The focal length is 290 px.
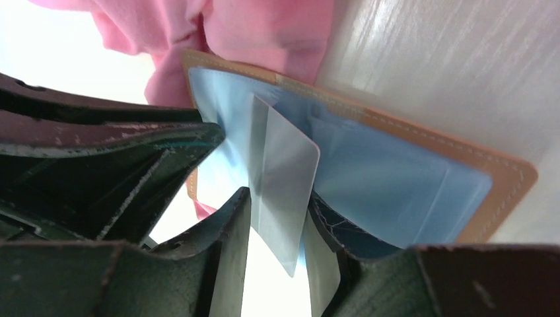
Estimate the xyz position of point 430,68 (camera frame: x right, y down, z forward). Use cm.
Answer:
(5.2, -3.1, 9.8)

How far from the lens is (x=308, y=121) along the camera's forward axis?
0.130 m

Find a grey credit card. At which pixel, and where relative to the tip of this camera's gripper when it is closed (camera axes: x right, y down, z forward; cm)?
[280,172], offset (0.2, -1.0, -0.5)

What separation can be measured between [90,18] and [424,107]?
0.229 meters

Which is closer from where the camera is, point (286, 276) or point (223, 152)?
point (223, 152)

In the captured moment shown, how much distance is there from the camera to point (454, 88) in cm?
9.6

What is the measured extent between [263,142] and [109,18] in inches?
4.54

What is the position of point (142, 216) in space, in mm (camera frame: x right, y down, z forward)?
(-67, 28, 140)

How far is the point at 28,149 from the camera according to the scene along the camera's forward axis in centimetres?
7.9

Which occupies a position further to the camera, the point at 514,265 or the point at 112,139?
the point at 112,139

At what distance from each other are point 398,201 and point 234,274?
0.244 feet

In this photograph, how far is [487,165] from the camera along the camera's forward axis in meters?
0.098

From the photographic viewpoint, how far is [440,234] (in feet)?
0.380

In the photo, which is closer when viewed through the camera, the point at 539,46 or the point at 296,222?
the point at 539,46

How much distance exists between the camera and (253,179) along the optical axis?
161 mm

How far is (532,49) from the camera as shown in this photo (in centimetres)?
8.0

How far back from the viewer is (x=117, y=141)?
10.8 cm

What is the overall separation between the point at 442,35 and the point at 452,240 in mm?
78
